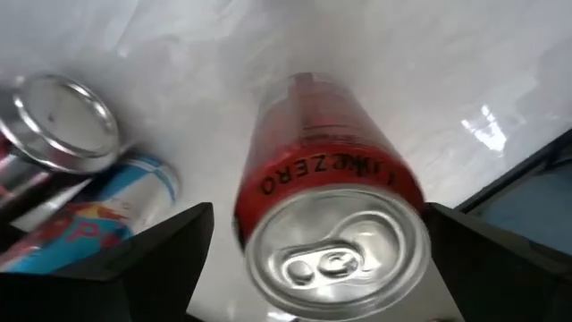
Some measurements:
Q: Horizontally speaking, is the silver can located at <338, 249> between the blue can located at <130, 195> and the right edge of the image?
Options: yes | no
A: yes
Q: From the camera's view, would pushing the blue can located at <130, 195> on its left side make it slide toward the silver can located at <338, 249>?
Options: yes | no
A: yes
